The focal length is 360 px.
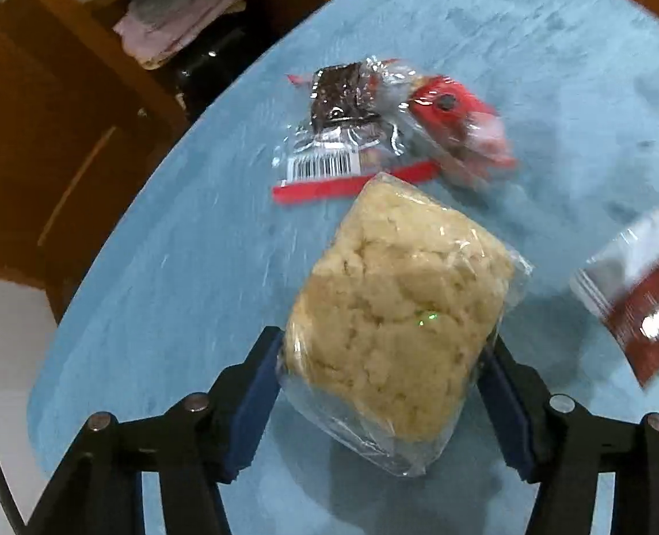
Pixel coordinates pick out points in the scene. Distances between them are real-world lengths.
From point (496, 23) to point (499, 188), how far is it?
0.122 meters

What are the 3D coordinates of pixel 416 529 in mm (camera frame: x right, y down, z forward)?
(36, 127, 132)

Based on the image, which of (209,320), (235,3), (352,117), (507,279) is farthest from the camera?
(235,3)

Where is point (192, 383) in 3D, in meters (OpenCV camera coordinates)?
(-0.075, 0.063, 0.176)

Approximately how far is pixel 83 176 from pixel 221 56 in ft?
2.361

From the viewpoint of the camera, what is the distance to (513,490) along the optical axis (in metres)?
0.124

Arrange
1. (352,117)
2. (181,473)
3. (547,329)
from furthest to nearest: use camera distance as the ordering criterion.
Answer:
1. (352,117)
2. (547,329)
3. (181,473)

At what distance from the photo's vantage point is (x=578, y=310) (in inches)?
5.16

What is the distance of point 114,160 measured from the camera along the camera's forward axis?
104.2 centimetres

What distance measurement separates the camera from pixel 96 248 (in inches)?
47.32

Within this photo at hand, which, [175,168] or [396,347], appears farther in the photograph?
[175,168]

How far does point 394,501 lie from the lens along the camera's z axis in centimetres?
13.8

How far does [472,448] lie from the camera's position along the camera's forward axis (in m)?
0.134

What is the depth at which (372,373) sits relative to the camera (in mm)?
98

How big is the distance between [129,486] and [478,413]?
5.34 inches

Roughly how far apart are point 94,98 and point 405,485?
120.4 centimetres

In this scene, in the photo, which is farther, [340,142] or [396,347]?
[340,142]

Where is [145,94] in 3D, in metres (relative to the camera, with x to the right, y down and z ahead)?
(-0.615, -0.537, 0.935)

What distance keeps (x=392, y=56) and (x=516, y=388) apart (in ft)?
0.617

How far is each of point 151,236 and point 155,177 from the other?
4.1 centimetres

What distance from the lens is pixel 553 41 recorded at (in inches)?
6.12

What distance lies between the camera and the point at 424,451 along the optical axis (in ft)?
0.306

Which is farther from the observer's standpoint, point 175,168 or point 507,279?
point 175,168
